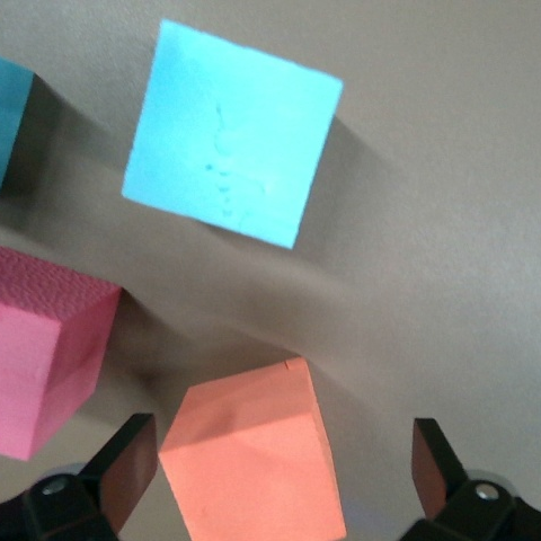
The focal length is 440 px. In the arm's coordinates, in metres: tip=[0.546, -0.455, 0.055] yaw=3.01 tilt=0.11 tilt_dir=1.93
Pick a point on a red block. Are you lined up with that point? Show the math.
Red block: at (29, 320)
Going straight down, the gripper lands at: (285, 434)
Error right in the image ≈ -0.090 m
Error up in the image ≈ 0.049 m
Image right, in the arm's axes = (cos(yaw), sin(yaw)) = (cos(3.01), sin(3.01)) = (-0.991, 0.131)
Image up, in the arm's axes = (-sin(yaw), cos(yaw)) = (-0.131, -0.991)
Move = error right × image right + error up × image up = -0.090 × (-0.991, 0.131) + 0.049 × (-0.131, -0.991) = (0.083, -0.060) m
Goal = tip + move = (0.546, -0.455) + (0.083, -0.060) = (0.629, -0.515) m
Length of the move = √(0.083² + (-0.060)²) = 0.102 m
Lined up (within 0.02 m)? 0.102 ≥ 0.02, so no
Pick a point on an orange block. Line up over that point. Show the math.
Orange block: at (245, 455)
Going straight down, the gripper lands at: (285, 434)
Error right in the image ≈ -0.016 m
Error up in the image ≈ -0.008 m
Image right, in the arm's axes = (cos(yaw), sin(yaw)) = (cos(3.01), sin(3.01)) = (-0.991, 0.131)
Image up, in the arm's axes = (-sin(yaw), cos(yaw)) = (-0.131, -0.991)
Move = error right × image right + error up × image up = -0.016 × (-0.991, 0.131) + (-0.008) × (-0.131, -0.991) = (0.017, 0.006) m
Goal = tip + move = (0.546, -0.455) + (0.017, 0.006) = (0.563, -0.449) m
Length of the move = √(0.017² + 0.006²) = 0.018 m
Lined up before the move (within 0.02 m)? 0.018 < 0.02, so yes
